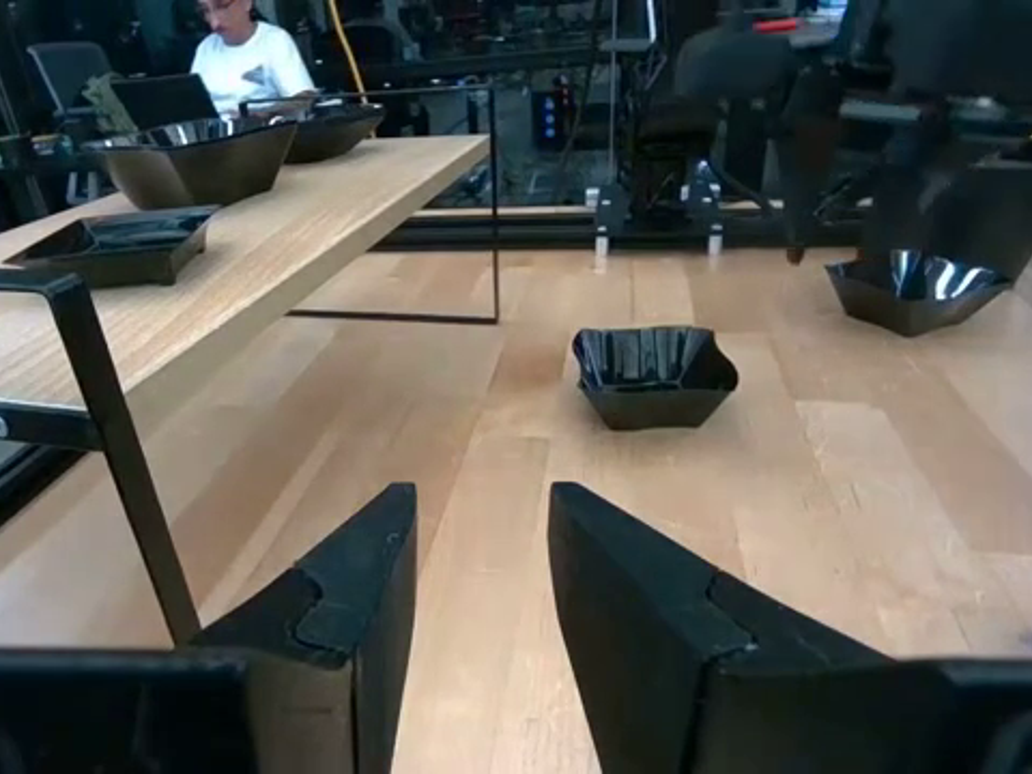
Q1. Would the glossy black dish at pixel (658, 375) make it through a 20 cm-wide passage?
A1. yes

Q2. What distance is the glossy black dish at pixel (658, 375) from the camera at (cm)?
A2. Estimated at 42 cm.

